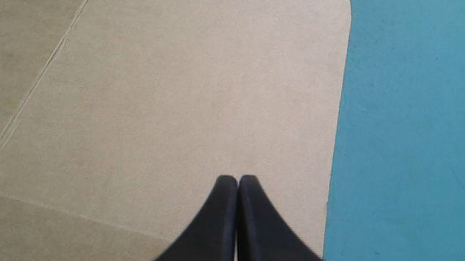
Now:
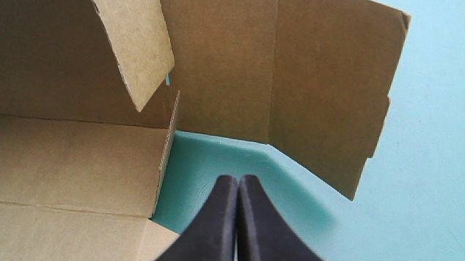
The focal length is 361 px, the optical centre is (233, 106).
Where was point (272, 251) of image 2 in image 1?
on the gripper
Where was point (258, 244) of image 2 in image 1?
on the gripper
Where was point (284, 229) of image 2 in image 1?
on the gripper
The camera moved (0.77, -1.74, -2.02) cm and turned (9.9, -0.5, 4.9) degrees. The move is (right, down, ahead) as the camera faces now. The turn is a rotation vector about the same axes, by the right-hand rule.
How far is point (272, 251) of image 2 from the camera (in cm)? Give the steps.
Same point in image 1: it moves with the camera, so can't triangulate
Depth by eye: about 7.6 cm
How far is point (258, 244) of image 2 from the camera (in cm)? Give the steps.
Same point in image 1: it moves with the camera, so can't triangulate
Depth by eye: about 7.9 cm
